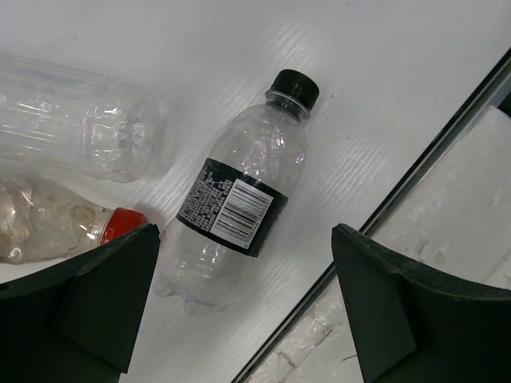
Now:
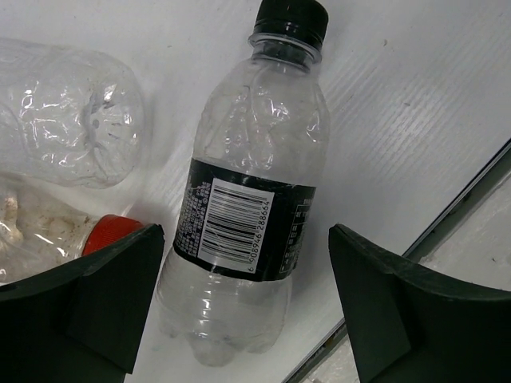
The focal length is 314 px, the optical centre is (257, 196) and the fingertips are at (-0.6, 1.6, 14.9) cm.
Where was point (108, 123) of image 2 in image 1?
[133, 134]
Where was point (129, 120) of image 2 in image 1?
[148, 134]
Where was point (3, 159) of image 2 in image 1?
[59, 152]
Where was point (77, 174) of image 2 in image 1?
[114, 166]
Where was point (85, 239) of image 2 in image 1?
[105, 224]
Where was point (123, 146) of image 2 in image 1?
[141, 153]
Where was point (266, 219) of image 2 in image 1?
[264, 214]
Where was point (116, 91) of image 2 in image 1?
[144, 111]
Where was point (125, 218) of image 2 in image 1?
[134, 211]
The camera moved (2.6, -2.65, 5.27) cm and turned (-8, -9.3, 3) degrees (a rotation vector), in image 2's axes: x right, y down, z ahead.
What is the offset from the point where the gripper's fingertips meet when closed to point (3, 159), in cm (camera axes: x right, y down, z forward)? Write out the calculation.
In image 1: (59, 152)
Lens distortion: small
Without the rotation = (59, 152) rotated by (8, 9.3, -3) degrees = (117, 120)
Disparity in x = 117 - 3 = 114 px
Pixels from centre = 117 - 257 = -140 px
Depth = (focal length * move right - pixels from centre * move ahead) / disparity = (314 * 2.6 - (-140) * 5.27) / 114 = (816.4 - (-737.8)) / 114 = 1554.2 / 114 = 13.6 cm
Right of the camera ~ -11.2 cm
Down from the camera ~ -1.6 cm
Offset = (right, down, depth) - fingertips = (-11.2, -1.6, 13.6) - (-0.6, 1.6, 14.9) = (-10.6, -3.2, -1.3) cm
Would the fingertips close on that exact spot? no
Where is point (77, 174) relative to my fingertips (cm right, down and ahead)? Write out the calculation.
In image 1: (114, 166)
Lens distortion: small
Without the rotation = (114, 166) rotated by (8, 9.3, -3) degrees = (167, 130)
Disparity in x = 167 - 77 = 90 px
Pixels from centre = 167 - 257 = -90 px
Depth = (focal length * move right - pixels from centre * move ahead) / disparity = (314 * 2.6 - (-90) * 5.27) / 90 = (816.4 - (-474.3)) / 90 = 1290.7 / 90 = 14.3 cm
Right of the camera = (x - centre x) * depth / focal length = (77 - 257) * 14.3 / 314 = -8.2 cm
Down from the camera = (y - centre y) * depth / focal length = (174 - 196) * 14.3 / 314 = -1.0 cm
Offset = (right, down, depth) - fingertips = (-8.2, -1.0, 14.3) - (-0.6, 1.6, 14.9) = (-7.6, -2.6, -0.6) cm
Would the fingertips close on that exact spot? no
